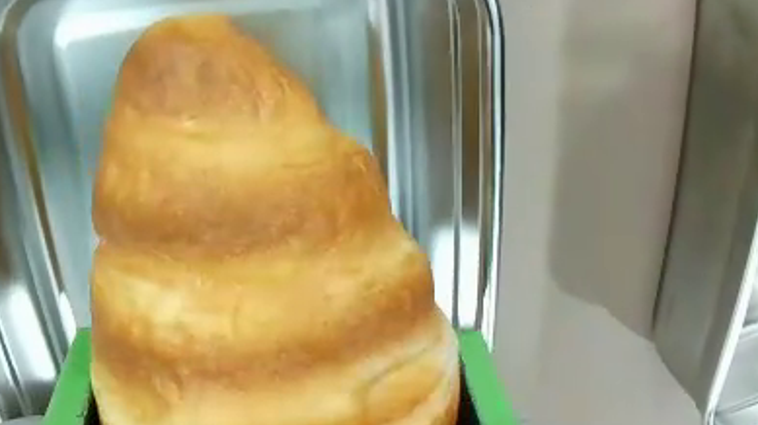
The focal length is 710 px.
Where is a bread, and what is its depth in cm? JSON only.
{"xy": [275, 377], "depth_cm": 9.6}
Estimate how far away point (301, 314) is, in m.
0.10
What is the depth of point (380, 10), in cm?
18.5
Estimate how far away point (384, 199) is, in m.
0.11
